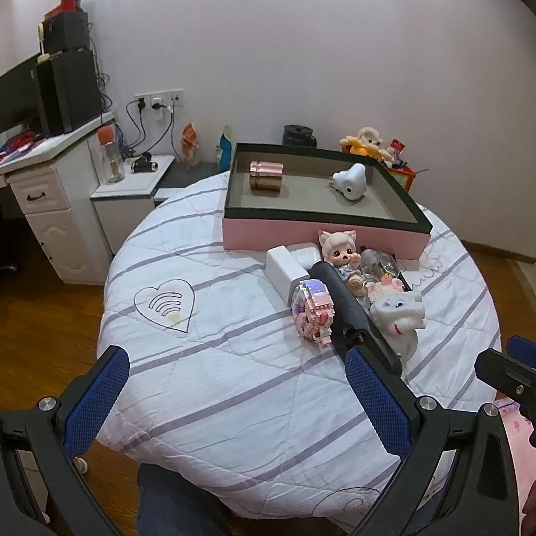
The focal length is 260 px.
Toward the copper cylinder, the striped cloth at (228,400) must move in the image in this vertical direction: up.
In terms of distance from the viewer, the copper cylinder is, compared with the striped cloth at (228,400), farther.
